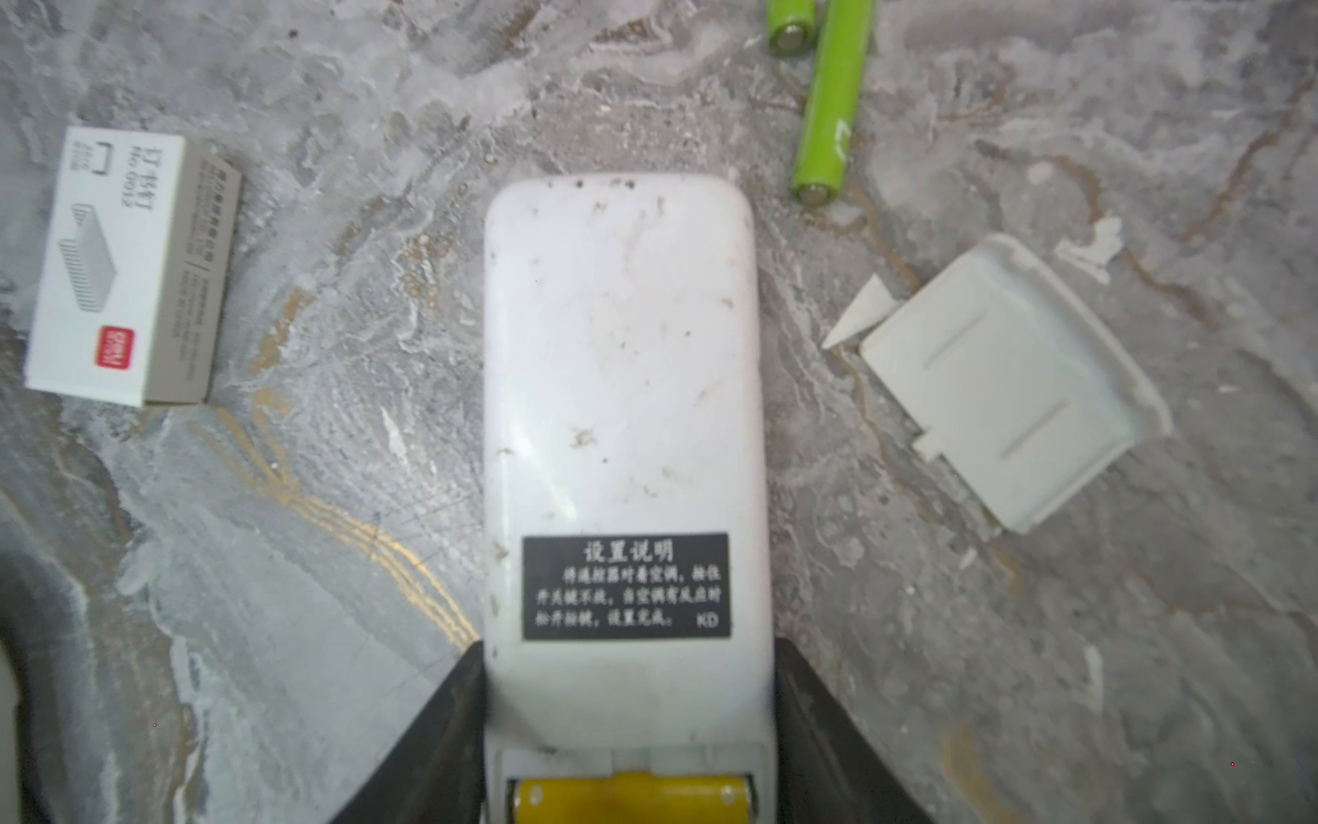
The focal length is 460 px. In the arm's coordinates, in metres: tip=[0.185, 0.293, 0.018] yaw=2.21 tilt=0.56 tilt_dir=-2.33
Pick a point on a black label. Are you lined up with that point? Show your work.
Black label: at (606, 588)
Where the gripper would land: (621, 667)
Gap right in the picture ≈ -0.001 m
Gap up in the picture ≈ 0.018 m
Picture right, in the arm's axes = (cos(yaw), sin(yaw)) = (cos(2.21), sin(2.21)) = (-0.597, 0.803)
Picture up, in the arm's axes = (-sin(yaw), cos(yaw)) = (-0.803, -0.597)
Move = gap right × picture right + gap up × picture up = -0.001 × (-0.597, 0.803) + 0.018 × (-0.803, -0.597) = (-0.014, -0.012) m
Target = tip + move = (0.185, 0.293) + (-0.014, -0.012) = (0.171, 0.281) m
Distance to move = √((-0.014)² + (-0.012)²) = 0.018 m
Lined up (within 0.02 m)? 0.018 < 0.02, so yes
